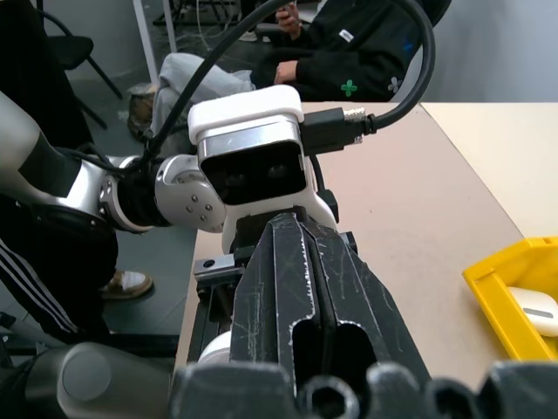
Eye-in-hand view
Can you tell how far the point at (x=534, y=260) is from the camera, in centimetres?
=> 30.0 cm.
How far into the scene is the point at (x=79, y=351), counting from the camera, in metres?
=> 0.416 m.
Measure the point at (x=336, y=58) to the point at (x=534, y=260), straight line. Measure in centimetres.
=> 73.4 cm.
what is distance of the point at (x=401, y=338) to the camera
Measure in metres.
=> 0.060 m.
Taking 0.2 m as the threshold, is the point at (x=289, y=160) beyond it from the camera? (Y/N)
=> N.
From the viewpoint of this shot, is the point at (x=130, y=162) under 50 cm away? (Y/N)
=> Y.
